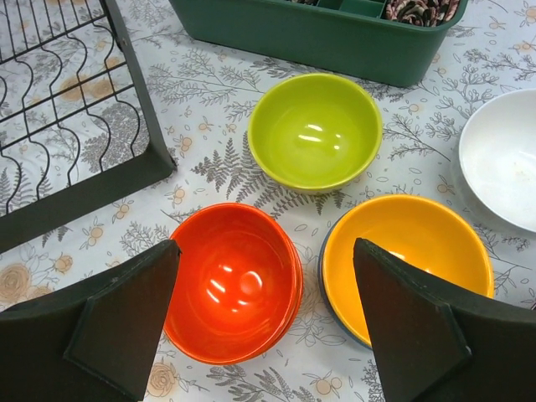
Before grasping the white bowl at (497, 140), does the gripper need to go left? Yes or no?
No

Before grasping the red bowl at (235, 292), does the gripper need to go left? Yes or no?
Yes

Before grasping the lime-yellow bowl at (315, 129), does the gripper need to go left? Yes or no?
No

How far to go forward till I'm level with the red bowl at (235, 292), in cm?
Depth-wise, along the approach, the red bowl at (235, 292) lies in front of the fingers by 3.7 centimeters.

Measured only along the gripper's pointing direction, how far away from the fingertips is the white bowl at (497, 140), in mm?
The remaining forward travel before the fingers are even with the white bowl at (497, 140) is 159 millimeters.

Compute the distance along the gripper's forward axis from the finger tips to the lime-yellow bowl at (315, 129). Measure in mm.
The lime-yellow bowl at (315, 129) lies ahead of the gripper tips, along the gripper axis, by 171 millimeters.

